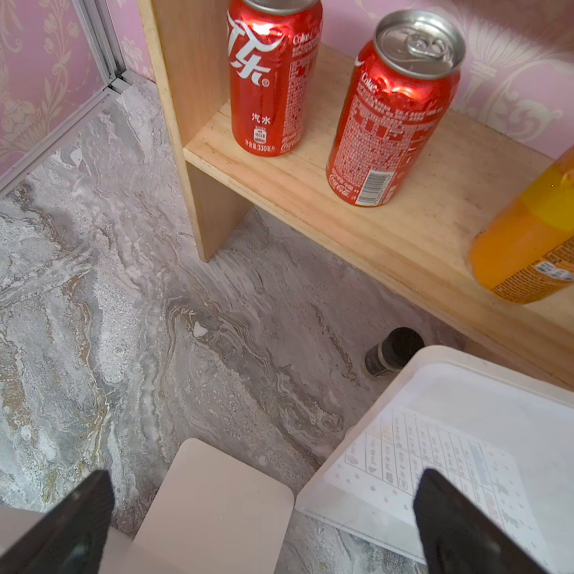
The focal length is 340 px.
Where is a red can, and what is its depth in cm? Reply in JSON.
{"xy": [274, 28], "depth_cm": 21.0}
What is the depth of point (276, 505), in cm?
39.3
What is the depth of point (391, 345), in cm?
36.8
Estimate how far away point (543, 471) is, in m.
0.204
